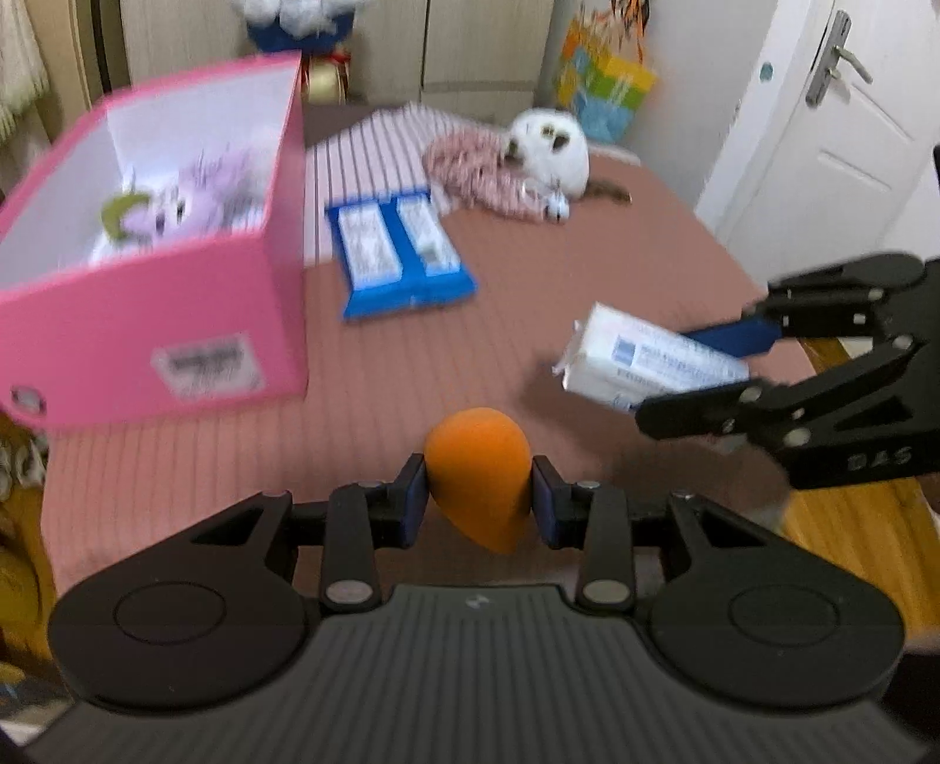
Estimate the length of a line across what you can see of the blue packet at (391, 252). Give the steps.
Actual size ≈ 7.2 cm
Endpoints: (341, 261), (450, 242)
Size in the image = sqrt((450 - 341)^2 + (261 - 242)^2) = 111 px
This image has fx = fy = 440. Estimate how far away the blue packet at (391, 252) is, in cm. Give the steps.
Depth = focal length * actual size / size in the image = 440 * 7.2 / 111 = 28.5 cm
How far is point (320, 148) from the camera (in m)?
0.391
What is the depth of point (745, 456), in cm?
23.7
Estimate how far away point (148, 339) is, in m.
0.150
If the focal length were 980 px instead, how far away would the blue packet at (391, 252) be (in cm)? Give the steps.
Depth = focal length * actual size / size in the image = 980 * 7.2 / 111 = 63.6 cm
